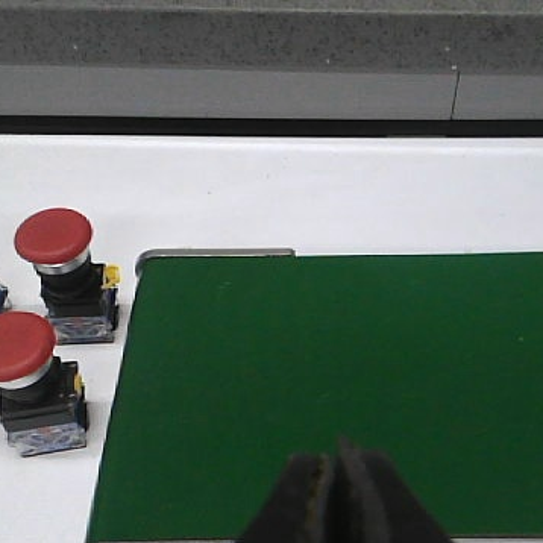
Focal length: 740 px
Q1. width check, the red button located at x=53, y=235 vs 0.7 inches: is it wider
True or false?
A1. True

